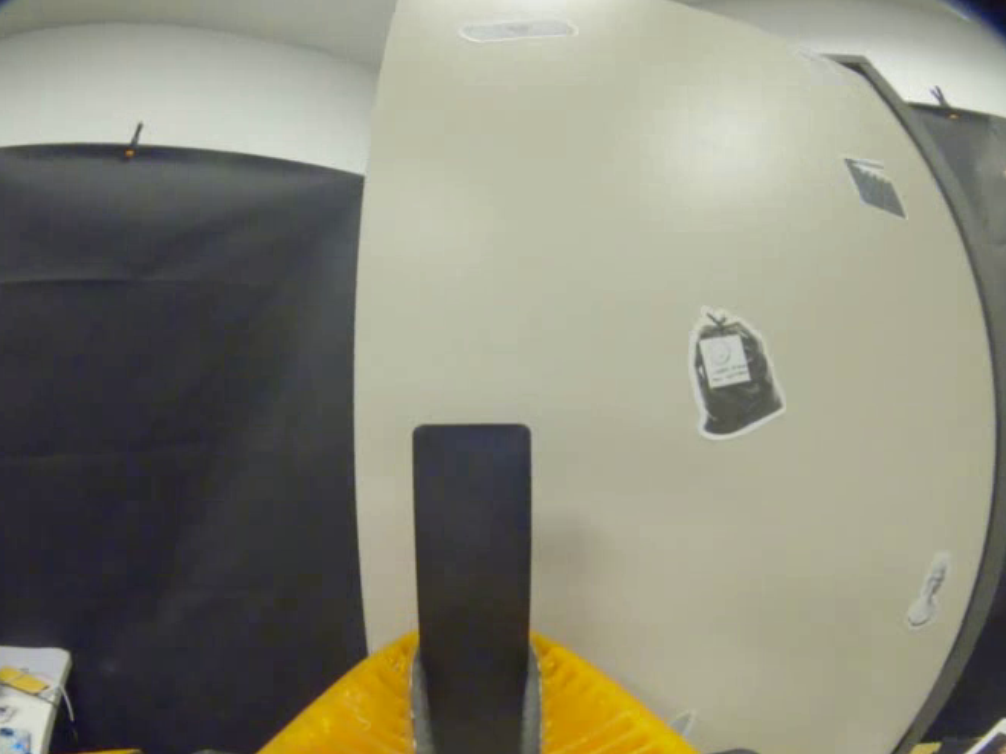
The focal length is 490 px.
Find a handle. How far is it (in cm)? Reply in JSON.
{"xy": [472, 579], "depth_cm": 11.9}
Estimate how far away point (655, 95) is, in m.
0.155
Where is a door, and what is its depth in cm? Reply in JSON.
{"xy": [654, 270], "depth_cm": 16.6}
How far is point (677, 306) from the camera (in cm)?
16.7
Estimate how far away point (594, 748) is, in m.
0.076
